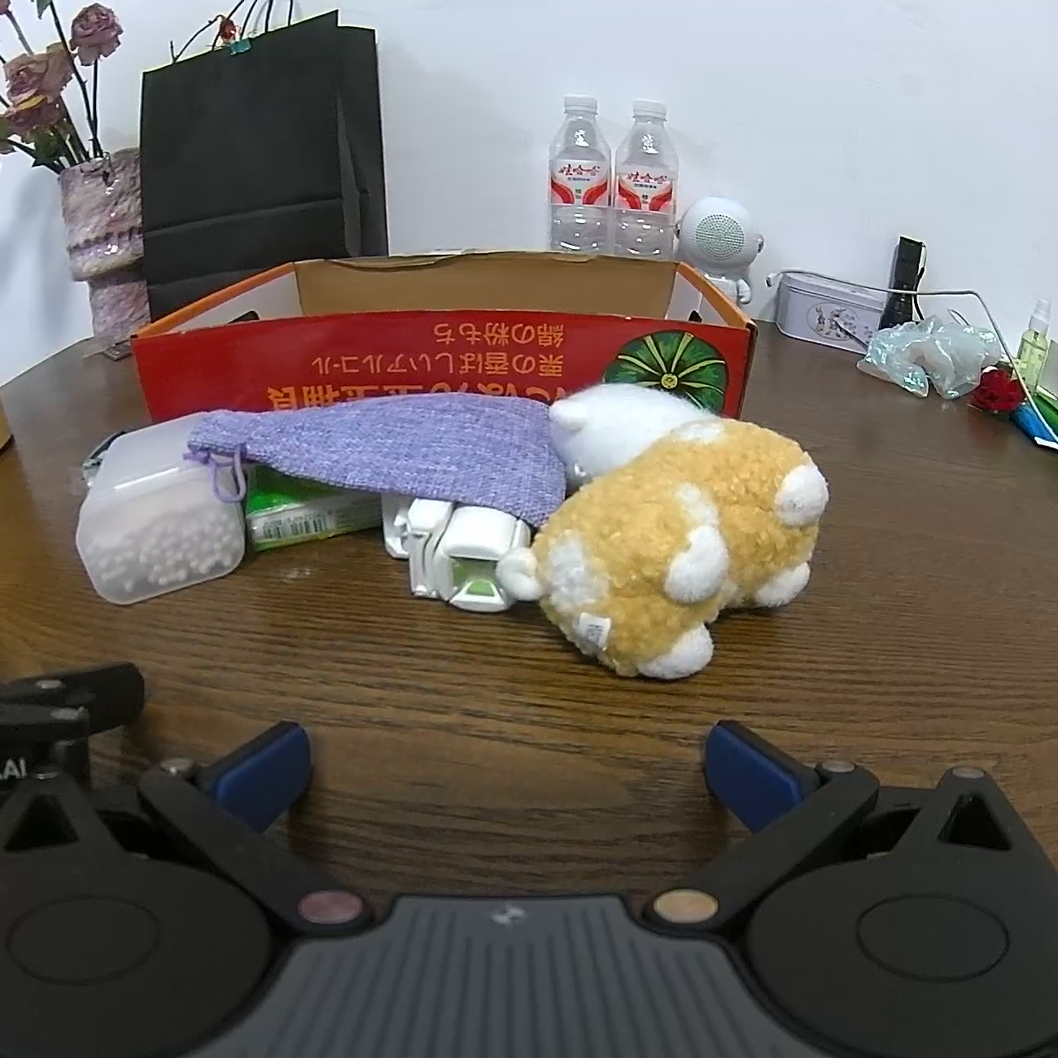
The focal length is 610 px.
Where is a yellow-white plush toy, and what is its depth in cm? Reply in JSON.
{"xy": [681, 538], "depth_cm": 14.9}
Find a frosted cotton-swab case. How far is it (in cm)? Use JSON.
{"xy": [160, 530], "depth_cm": 19.2}
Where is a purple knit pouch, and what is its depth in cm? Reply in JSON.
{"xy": [396, 448], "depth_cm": 21.4}
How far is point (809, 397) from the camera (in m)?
0.383
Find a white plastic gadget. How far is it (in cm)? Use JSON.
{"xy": [461, 546], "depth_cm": 18.3}
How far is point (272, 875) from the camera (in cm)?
6.0
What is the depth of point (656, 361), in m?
0.258
